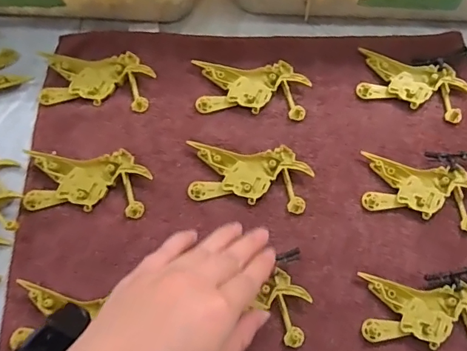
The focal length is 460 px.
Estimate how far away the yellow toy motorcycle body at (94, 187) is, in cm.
38.1
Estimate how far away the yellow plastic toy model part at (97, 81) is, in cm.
41.6
